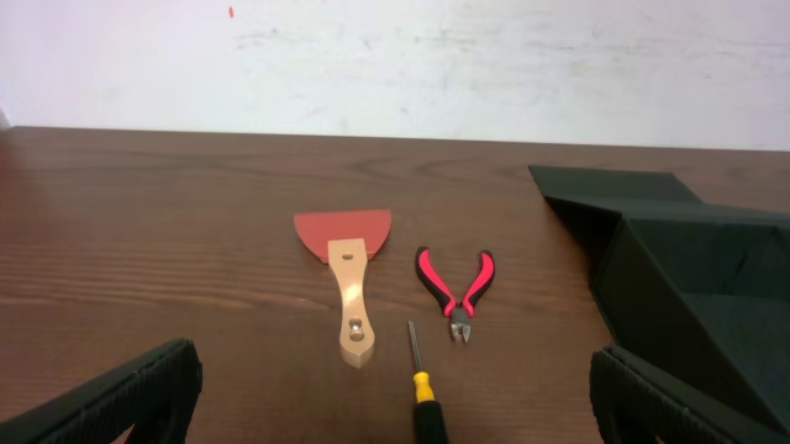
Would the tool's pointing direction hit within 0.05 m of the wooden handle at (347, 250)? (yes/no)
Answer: no
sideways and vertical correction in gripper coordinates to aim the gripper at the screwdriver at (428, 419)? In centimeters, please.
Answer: 1.9 to the right and 13.9 down
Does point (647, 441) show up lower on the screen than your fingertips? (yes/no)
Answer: yes
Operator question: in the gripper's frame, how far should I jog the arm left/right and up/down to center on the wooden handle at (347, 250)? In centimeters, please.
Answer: 4.6 to the left and 11.1 down
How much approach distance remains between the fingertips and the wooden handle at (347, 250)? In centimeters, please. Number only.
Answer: 24.5
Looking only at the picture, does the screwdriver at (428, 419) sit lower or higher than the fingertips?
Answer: lower
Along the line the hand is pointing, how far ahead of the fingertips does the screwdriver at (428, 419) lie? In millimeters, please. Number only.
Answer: 92
